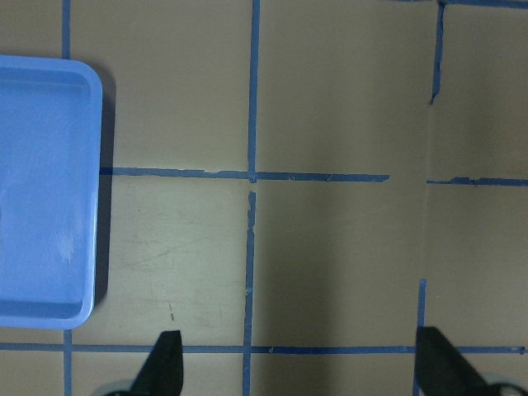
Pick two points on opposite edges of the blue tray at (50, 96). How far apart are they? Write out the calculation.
True size ≈ 33.2 cm
Edge pixels: (51, 58), (51, 327)
Size in the image = 327 - 58 = 269 px
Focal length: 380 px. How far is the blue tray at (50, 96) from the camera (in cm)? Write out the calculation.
Distance from the camera = focal length × true size / size in the image = 380 × 33.2 / 269 = 46.9 cm
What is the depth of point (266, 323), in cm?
52.2
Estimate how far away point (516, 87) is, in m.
0.52
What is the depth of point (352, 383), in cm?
53.5
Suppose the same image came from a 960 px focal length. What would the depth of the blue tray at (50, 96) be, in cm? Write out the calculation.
Distance from the camera = focal length × true size / size in the image = 960 × 33.2 / 269 = 118.5 cm
